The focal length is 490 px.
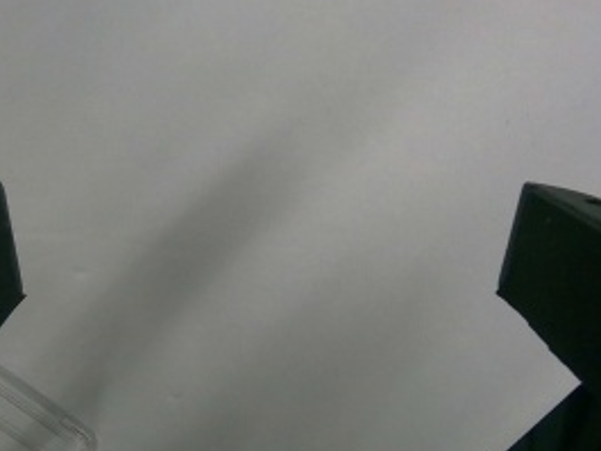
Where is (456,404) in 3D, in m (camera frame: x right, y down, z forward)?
(0.059, 0.069, 0.197)

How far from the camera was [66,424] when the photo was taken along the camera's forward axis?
6.47 inches

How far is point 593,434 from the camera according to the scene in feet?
0.69

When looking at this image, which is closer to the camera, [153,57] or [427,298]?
[153,57]

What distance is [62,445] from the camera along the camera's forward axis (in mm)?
165

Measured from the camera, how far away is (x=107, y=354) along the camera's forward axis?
164 millimetres

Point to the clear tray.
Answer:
(23, 443)

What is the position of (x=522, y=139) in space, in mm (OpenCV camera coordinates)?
(77, -30, 183)

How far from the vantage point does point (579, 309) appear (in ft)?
0.27

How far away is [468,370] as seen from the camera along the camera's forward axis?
0.20m

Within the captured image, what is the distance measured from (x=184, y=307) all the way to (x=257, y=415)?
5.0 centimetres

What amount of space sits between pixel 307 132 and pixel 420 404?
11.2cm

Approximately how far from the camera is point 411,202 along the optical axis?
17.8cm

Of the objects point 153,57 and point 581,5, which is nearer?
point 153,57

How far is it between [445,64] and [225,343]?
0.398 ft

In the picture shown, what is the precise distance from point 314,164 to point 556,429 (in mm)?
146

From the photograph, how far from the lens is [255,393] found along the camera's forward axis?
17.8 centimetres
